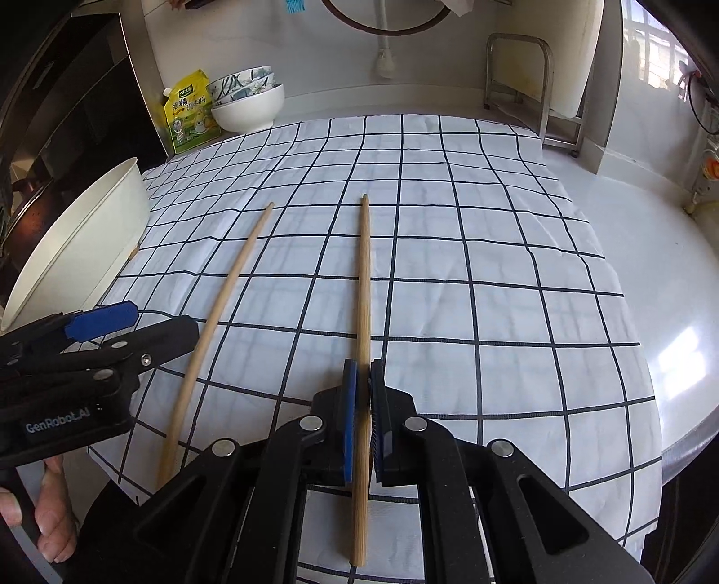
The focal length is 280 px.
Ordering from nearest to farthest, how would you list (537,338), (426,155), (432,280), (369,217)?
(537,338), (432,280), (369,217), (426,155)

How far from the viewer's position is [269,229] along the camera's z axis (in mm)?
203

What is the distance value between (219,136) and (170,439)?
1.871 ft

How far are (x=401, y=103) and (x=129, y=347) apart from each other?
0.538 m

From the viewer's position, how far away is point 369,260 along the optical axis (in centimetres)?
16.9

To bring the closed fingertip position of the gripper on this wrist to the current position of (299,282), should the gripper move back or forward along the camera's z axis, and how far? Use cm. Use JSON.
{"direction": "forward", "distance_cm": 3.7}

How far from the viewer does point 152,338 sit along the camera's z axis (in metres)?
0.093

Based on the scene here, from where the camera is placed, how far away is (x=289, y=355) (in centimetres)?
13.8

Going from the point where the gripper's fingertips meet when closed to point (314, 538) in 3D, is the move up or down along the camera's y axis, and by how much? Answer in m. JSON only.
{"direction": "down", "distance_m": 0.061}

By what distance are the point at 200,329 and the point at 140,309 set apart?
0.255 feet

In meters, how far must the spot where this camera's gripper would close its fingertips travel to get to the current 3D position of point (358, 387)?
0.008

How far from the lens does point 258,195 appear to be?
240 mm

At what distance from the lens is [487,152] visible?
0.835 feet

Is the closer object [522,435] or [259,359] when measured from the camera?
[522,435]

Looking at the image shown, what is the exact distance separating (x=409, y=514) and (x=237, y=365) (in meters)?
0.113

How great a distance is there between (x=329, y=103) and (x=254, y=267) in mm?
437

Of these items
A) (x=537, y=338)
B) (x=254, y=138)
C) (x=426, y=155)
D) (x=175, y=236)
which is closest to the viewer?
(x=537, y=338)

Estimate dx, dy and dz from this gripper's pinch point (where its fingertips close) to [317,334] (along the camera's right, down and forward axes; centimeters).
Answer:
(-2.4, -2.2, 1.5)

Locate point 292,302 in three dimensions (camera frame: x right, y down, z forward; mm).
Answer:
(-40, -2, 158)

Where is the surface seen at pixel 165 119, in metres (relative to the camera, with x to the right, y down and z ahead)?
(-0.426, -0.407, 0.379)

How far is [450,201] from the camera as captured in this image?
0.655ft

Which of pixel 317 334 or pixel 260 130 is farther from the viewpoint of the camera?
pixel 260 130

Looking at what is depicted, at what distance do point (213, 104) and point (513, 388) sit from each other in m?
0.540

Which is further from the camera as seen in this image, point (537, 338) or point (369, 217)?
point (369, 217)

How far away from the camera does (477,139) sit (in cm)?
26.0

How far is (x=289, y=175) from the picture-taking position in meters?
0.256

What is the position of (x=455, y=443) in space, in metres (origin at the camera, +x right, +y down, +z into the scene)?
(0.026, 0.037, 0.065)
